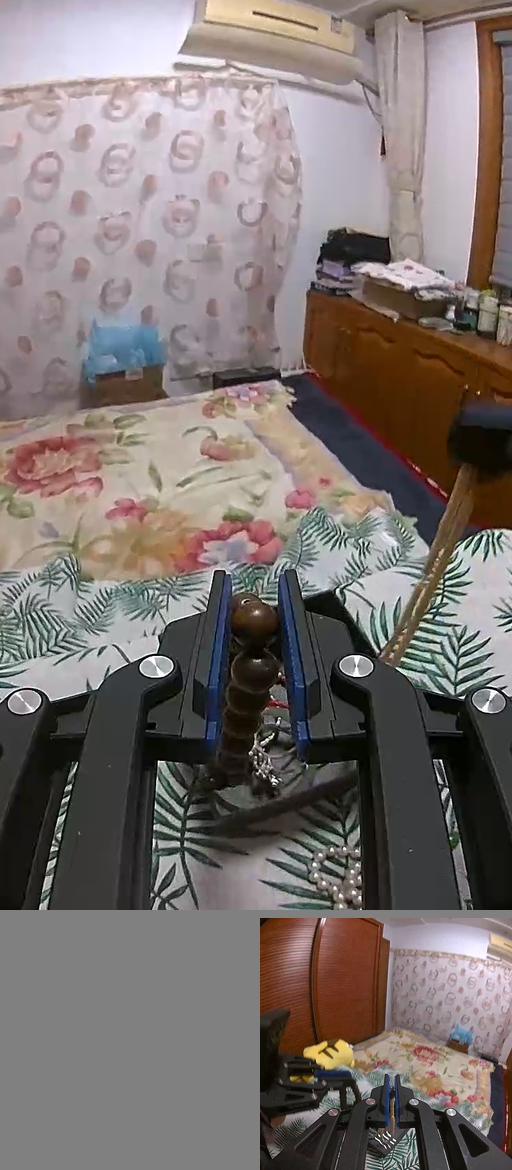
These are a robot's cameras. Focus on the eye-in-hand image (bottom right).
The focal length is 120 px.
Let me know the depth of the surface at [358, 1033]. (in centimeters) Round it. 126cm
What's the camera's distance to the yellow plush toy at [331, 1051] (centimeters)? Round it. 72cm
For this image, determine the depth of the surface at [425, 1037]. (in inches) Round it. 83in
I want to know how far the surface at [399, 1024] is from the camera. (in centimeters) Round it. 236cm
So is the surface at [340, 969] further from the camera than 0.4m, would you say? yes
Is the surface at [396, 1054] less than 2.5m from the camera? yes
